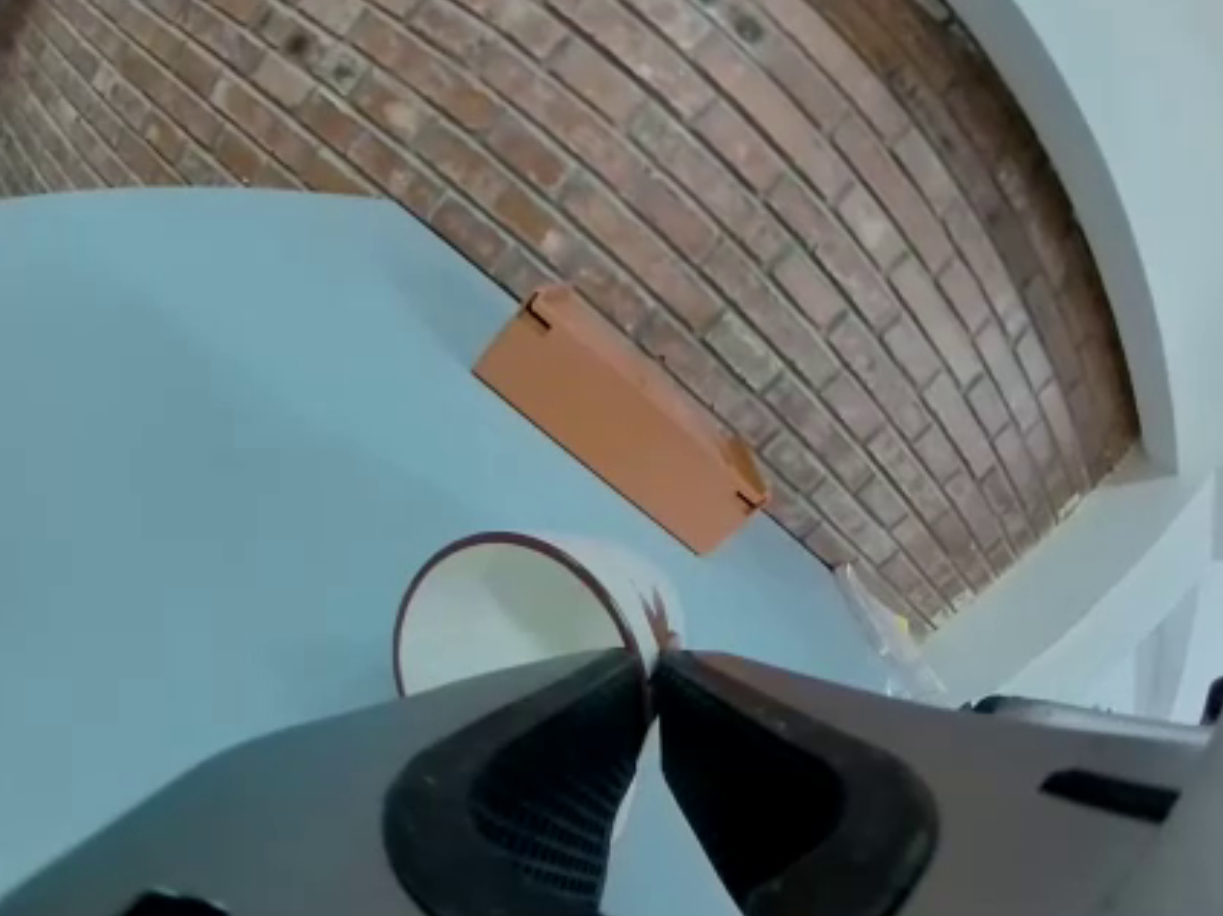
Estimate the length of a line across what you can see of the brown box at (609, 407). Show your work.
True size ≈ 23.1 cm
Endpoints: (511, 321), (739, 522)
Apparent size = sqrt((739 - 511)^2 + (522 - 321)^2) = 304 px
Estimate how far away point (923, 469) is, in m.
0.63
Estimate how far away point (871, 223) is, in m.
0.48
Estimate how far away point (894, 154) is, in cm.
44.3
